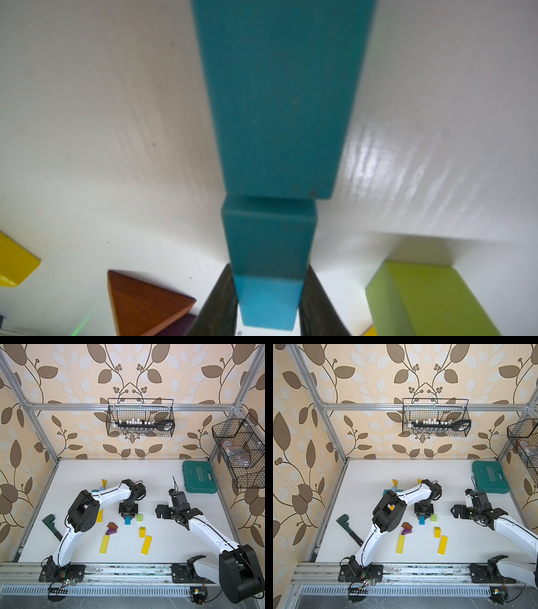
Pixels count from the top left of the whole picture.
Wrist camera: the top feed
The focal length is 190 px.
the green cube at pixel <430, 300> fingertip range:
68 mm.
